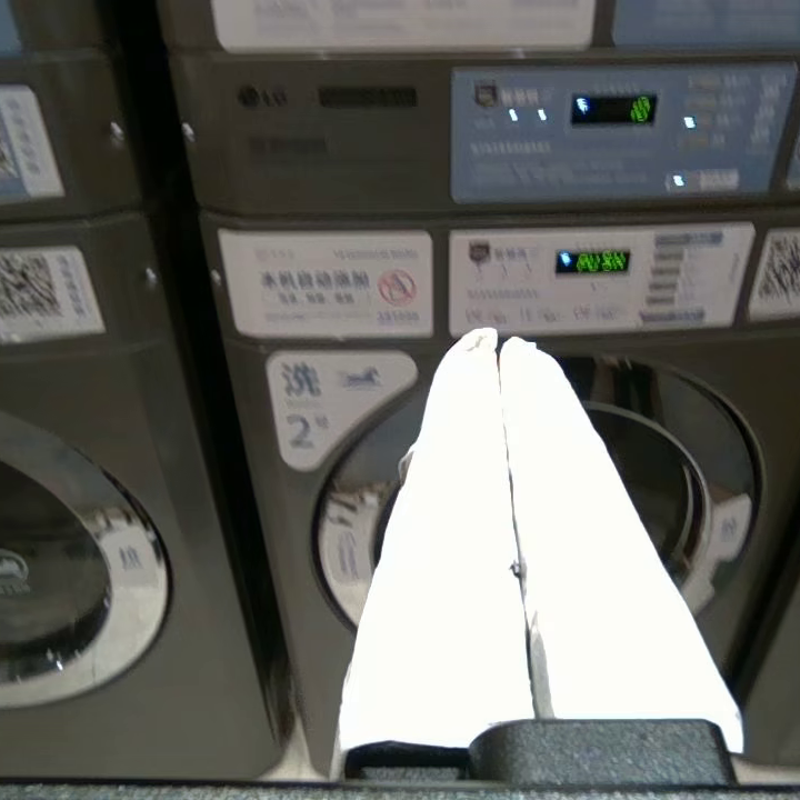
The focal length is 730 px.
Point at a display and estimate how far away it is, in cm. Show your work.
Pixel: (630, 109)
Opposite edges: (571, 111), (655, 109)
Size in pixels = sqrt((655 - 571)^2 + (111 - 109)^2) = 84 px
Physical size: about 6.8 cm
Distance = focal length * physical size / size in pixels = 730 * 6.8 / 84 = 59.1 cm
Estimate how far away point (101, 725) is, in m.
1.06
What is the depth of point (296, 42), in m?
0.54
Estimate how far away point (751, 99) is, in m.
0.57
